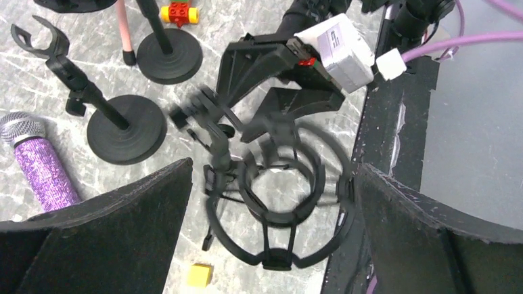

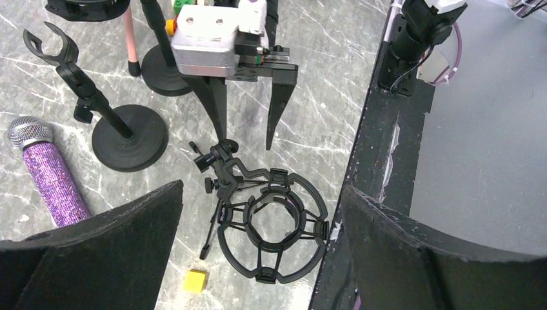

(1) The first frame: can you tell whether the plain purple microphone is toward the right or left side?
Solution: left
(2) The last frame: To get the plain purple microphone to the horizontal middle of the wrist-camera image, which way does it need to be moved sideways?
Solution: right
